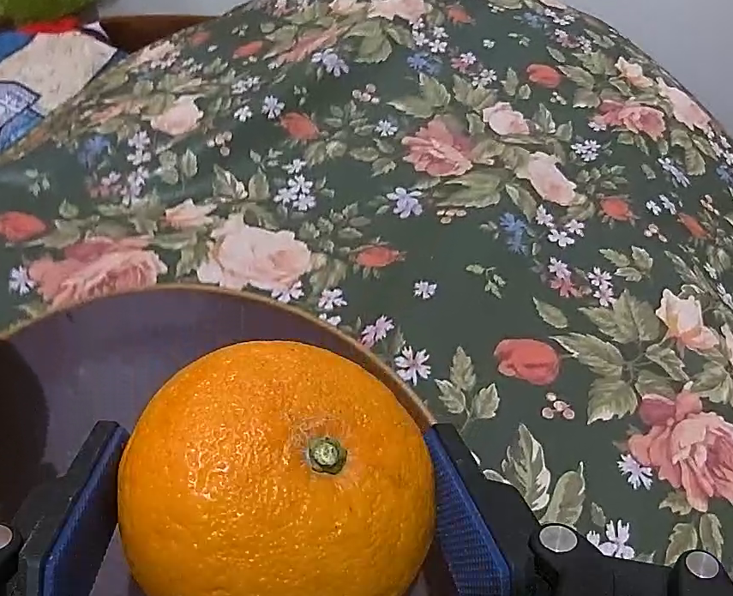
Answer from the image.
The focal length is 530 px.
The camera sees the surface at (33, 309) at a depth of 19cm.
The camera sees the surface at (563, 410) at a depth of 18cm.
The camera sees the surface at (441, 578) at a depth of 12cm.
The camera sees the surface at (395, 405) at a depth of 10cm.
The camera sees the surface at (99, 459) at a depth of 9cm.
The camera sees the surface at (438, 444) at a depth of 10cm.
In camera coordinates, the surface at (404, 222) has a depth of 26cm.
